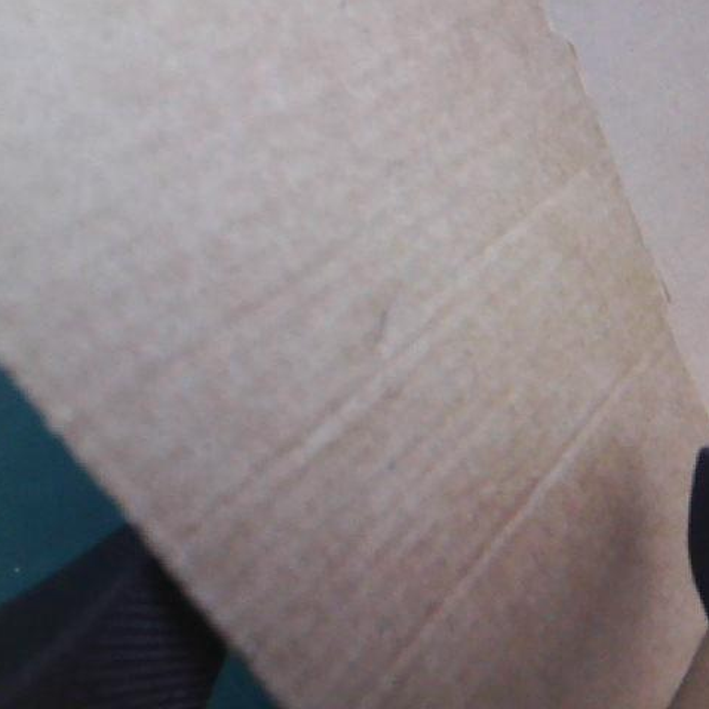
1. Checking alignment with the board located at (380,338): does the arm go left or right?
left
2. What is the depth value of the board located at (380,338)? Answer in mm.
97
